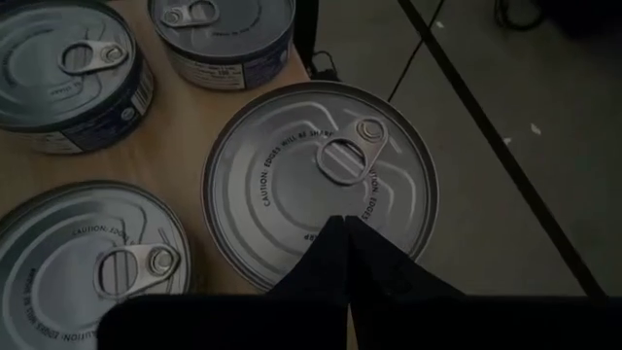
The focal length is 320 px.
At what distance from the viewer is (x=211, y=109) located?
192 millimetres

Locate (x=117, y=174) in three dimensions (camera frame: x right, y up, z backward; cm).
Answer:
(-10.7, 0.1, -17.0)

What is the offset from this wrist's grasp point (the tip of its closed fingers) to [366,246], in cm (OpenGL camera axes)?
(0.3, 0.0, 2.8)

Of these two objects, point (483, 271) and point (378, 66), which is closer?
point (483, 271)

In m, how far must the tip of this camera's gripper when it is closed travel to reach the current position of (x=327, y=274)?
0.044

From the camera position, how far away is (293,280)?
0.208 ft

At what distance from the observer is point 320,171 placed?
0.450 ft

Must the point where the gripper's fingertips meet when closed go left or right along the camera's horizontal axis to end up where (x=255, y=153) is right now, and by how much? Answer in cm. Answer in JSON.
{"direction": "left", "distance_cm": 3.6}

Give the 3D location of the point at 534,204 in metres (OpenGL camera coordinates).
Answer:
(0.871, -0.112, -1.230)

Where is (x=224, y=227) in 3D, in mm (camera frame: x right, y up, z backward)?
(-36, -21, -127)

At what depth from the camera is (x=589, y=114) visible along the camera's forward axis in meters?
1.439

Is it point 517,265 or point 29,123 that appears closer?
point 29,123

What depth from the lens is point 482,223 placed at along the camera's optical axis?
1180 millimetres

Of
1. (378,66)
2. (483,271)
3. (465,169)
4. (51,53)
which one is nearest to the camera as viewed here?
(51,53)

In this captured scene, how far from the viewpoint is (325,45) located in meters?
1.472

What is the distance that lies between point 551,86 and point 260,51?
1.795 metres

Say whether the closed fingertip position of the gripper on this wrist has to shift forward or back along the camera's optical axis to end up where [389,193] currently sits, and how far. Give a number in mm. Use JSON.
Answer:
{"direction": "forward", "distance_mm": 30}

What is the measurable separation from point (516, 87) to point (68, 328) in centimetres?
177.2

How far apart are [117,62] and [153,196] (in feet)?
0.254

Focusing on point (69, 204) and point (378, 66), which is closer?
point (69, 204)

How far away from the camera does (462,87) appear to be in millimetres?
1425

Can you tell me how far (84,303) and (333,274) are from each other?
0.111 metres

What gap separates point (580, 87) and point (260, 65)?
6.243 ft

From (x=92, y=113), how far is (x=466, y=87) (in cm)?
156.0

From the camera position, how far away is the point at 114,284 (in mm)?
124

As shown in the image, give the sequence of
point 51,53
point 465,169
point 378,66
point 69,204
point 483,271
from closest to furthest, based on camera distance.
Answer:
point 69,204 → point 51,53 → point 483,271 → point 465,169 → point 378,66

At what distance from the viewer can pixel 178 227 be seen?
0.442 ft
